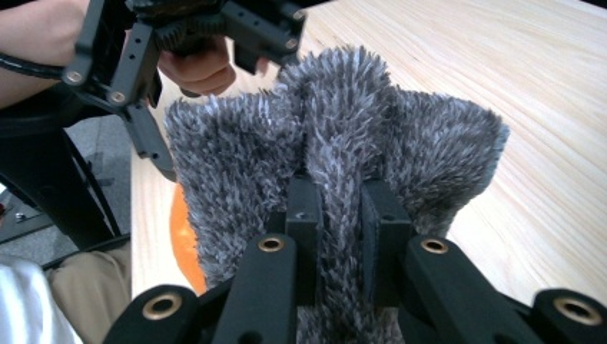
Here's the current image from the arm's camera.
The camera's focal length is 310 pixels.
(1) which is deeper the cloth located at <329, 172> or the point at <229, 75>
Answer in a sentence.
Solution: Of the pair the cloth located at <329, 172> and the point at <229, 75>, the one farther out is the point at <229, 75>.
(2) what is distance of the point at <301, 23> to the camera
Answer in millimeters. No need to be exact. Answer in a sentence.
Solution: From where the picture was taken, the point at <301, 23> is about 191mm away.
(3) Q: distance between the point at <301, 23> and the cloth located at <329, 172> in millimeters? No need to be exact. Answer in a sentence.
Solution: A string stretched from the point at <301, 23> to the cloth located at <329, 172> would measure 140mm.
